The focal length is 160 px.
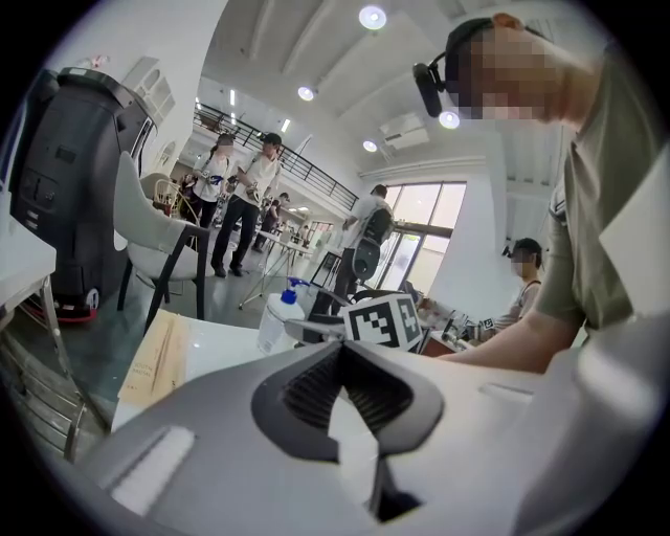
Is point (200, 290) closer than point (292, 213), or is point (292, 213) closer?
point (200, 290)

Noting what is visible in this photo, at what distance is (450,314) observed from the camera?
9.134 ft

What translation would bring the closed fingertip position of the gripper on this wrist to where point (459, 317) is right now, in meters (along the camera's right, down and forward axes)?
(2.407, 0.971, 2.547)

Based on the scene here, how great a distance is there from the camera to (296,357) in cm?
7.5

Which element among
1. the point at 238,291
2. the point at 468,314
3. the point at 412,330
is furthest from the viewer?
the point at 468,314

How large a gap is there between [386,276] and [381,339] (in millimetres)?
4825

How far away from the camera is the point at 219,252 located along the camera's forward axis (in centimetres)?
152.3

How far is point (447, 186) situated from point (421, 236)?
1731mm

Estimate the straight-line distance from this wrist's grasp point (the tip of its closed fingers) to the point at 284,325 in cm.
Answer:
18.3

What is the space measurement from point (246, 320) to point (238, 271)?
36.55 inches

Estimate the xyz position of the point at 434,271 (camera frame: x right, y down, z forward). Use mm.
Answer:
(2446, 121, 3672)

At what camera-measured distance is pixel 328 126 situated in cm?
445.0

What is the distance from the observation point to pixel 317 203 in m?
5.41

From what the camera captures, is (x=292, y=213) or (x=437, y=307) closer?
(x=437, y=307)

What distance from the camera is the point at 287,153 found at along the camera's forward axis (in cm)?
443.4

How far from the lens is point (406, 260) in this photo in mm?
4405

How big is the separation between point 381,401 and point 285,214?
6.36 metres

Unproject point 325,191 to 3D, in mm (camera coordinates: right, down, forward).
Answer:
(-504, -2771, 5424)

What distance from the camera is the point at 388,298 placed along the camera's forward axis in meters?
0.17

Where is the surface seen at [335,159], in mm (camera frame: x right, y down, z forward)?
(-124, -3958, 5171)

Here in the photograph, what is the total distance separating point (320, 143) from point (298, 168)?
3.946 feet

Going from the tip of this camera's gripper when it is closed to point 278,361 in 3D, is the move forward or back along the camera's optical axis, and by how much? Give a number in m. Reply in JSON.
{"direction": "back", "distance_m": 0.041}

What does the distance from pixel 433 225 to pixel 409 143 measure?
2609mm

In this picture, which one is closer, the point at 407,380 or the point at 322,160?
the point at 407,380

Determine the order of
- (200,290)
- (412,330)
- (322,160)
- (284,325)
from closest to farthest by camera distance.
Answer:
(412,330) < (284,325) < (200,290) < (322,160)

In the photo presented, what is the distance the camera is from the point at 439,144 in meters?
3.54

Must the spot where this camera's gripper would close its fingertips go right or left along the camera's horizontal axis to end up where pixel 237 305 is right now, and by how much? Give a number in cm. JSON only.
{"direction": "left", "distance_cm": 88.1}
